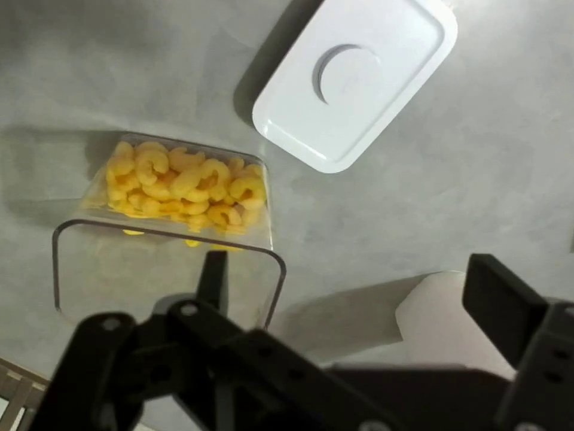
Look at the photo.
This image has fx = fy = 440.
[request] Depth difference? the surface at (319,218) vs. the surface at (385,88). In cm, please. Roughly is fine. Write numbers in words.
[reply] Eleven centimetres
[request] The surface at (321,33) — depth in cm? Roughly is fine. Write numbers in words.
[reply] Thirty-four centimetres
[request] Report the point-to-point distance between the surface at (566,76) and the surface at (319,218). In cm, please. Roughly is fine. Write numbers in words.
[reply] Twenty-six centimetres
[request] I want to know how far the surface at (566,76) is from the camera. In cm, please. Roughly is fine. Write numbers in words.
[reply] Forty-one centimetres
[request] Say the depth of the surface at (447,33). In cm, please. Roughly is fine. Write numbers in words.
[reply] Thirty-four centimetres
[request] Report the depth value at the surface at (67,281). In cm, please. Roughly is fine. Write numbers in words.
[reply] Thirty-one centimetres
